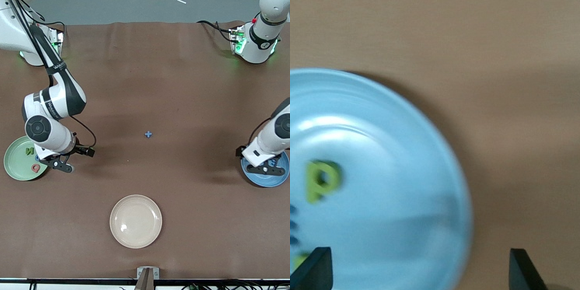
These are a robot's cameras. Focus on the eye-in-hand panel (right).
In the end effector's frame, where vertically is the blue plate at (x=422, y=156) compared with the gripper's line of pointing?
Up by 5.4 centimeters

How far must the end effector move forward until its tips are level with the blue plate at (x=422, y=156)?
5.0 centimeters

